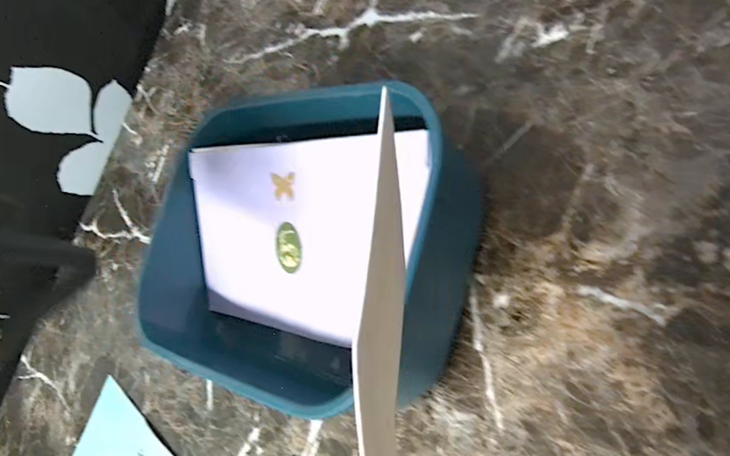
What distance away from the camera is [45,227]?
0.724m

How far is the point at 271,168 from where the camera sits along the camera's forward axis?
36.5cm

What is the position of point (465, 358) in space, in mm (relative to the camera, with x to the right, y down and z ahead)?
(53, 65, 305)

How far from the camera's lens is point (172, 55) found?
67.0 centimetres

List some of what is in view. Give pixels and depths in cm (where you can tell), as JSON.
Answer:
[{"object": "teal storage box", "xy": [181, 327], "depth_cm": 42.3}, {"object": "white envelope", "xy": [384, 337]}]

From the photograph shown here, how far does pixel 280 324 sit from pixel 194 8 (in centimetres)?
41.8

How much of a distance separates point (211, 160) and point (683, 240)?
0.967ft

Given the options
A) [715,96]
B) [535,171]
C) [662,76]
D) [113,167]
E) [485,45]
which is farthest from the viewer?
[113,167]

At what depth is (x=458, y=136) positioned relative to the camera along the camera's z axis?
0.358 metres

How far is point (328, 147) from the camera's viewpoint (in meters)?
0.325

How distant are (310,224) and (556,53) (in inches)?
6.42

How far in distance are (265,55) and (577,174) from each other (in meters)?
0.328

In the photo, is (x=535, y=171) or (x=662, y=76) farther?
(x=535, y=171)

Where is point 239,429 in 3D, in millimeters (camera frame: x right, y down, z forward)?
(-86, 131, 403)

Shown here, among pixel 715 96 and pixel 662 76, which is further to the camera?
pixel 662 76

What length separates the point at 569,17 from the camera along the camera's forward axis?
0.333m

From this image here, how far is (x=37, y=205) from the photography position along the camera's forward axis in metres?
0.716

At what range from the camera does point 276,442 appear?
0.375m
